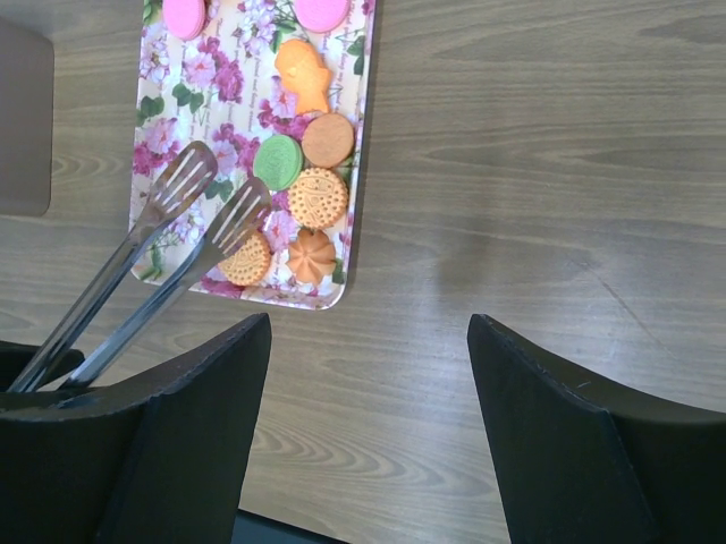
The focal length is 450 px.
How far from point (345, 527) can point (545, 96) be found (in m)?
0.362

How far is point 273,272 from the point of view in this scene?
366mm

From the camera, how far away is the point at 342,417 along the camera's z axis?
0.358 meters

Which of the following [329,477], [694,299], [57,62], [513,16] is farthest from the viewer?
[57,62]

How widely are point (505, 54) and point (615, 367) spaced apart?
8.91 inches

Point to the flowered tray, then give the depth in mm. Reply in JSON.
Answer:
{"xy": [159, 136], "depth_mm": 397}

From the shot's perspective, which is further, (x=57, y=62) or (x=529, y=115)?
(x=57, y=62)

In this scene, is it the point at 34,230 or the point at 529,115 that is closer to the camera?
the point at 529,115

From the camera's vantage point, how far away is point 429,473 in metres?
0.338

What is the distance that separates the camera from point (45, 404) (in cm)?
23.6

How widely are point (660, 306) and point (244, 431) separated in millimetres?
277

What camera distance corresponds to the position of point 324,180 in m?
0.337

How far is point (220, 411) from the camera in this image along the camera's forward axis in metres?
0.104

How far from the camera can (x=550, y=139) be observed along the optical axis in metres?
0.299

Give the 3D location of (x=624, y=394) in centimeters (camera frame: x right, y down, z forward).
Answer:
(4.6, 2.2, 7.9)

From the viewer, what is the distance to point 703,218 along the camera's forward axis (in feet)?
0.899

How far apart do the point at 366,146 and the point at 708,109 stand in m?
0.222

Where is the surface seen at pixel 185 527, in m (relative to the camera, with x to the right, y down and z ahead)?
(-0.036, 0.050, 0.086)
